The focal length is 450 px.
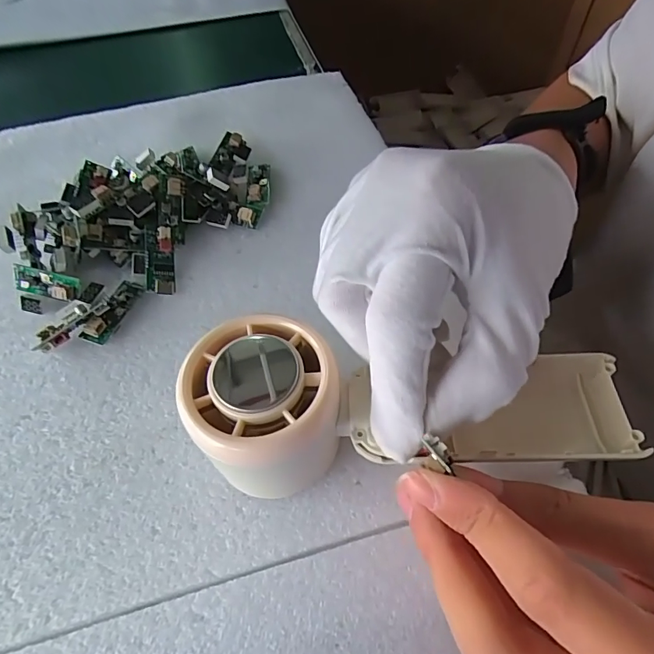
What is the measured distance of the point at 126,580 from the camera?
169mm

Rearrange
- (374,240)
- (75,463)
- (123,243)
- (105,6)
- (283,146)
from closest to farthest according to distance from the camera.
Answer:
(374,240) → (75,463) → (123,243) → (283,146) → (105,6)

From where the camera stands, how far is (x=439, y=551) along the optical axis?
136mm

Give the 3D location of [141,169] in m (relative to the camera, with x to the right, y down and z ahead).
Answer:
(-0.112, -0.095, 0.273)

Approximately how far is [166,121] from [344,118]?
0.424 ft

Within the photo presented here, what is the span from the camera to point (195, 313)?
0.231 m

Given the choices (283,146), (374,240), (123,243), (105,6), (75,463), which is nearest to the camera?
(374,240)

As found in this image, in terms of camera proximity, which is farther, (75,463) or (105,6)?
(105,6)

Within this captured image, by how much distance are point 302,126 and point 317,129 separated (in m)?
0.011

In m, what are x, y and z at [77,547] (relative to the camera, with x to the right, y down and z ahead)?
(-0.096, 0.085, 0.175)

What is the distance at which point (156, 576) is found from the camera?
0.169 m

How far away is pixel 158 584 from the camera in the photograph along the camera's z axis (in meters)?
0.168

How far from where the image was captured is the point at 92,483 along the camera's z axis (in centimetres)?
18.8

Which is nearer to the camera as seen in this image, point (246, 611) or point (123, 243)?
point (246, 611)

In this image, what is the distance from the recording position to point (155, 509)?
0.182m

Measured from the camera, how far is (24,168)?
0.304 metres

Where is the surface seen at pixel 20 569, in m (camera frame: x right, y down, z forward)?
(-0.115, 0.091, 0.171)

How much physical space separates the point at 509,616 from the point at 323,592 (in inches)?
2.75

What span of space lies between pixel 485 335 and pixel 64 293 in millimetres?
204

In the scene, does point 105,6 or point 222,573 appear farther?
point 105,6

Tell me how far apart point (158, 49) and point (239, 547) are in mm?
473

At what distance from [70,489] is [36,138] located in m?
0.263

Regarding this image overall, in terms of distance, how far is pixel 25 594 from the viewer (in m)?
0.166
